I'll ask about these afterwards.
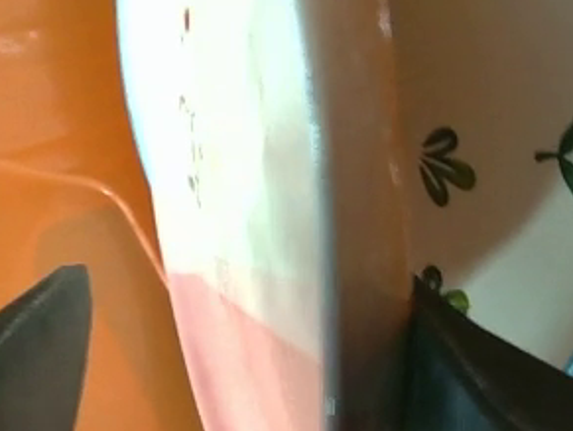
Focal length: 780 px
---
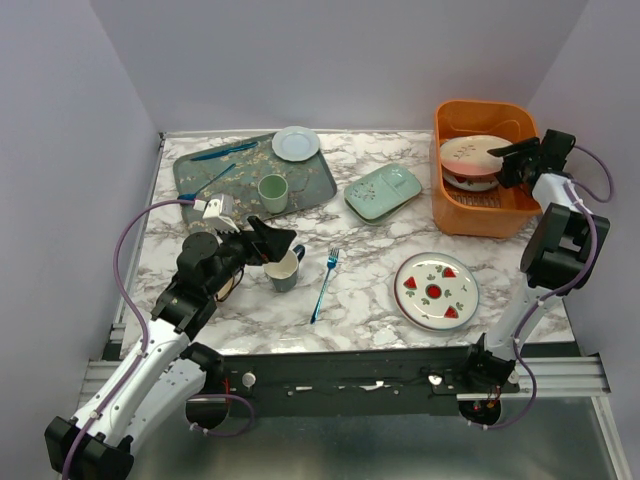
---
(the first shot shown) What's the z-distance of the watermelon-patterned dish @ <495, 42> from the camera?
17.6cm
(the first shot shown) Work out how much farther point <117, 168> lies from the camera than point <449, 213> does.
11.5cm
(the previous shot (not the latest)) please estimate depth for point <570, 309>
17.9cm
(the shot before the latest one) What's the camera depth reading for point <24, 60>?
30.5cm
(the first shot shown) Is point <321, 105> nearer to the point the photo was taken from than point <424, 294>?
Yes
